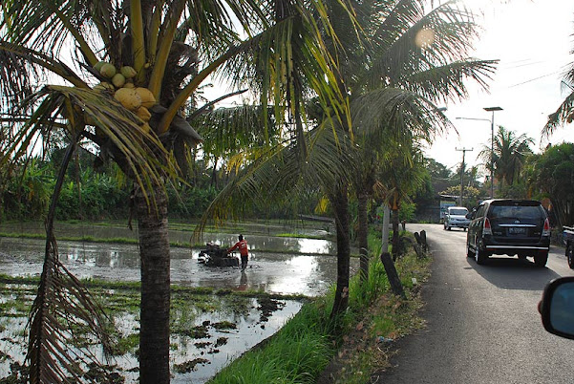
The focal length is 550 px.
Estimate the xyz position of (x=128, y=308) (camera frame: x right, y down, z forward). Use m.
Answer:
(-3.18, 2.33, 11.08)

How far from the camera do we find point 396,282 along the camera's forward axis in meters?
9.63

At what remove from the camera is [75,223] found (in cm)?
3581

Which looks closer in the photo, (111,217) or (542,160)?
(542,160)

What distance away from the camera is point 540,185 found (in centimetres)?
2796

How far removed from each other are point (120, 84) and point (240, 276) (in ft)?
44.9

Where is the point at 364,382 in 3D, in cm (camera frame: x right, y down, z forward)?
(80, 196, 565)

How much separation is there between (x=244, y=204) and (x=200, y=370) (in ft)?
7.55

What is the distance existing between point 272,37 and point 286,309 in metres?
9.03

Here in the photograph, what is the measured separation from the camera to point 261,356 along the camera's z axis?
632cm

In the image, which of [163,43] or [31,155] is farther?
[163,43]

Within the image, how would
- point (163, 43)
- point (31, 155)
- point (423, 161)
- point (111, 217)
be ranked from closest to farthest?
point (31, 155)
point (163, 43)
point (423, 161)
point (111, 217)

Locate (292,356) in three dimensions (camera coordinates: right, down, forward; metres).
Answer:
(0.07, 1.89, 6.30)

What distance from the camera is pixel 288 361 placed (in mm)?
6007

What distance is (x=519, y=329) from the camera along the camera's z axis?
765 centimetres

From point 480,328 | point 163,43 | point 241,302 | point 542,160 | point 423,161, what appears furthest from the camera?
point 542,160

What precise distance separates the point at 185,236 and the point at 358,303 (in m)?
21.9

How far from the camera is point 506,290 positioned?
35.0ft

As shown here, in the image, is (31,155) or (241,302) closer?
(31,155)

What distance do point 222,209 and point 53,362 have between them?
4357mm

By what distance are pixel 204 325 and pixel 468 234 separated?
1063cm

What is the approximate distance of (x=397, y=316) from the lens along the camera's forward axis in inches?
338

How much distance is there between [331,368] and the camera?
21.1 ft
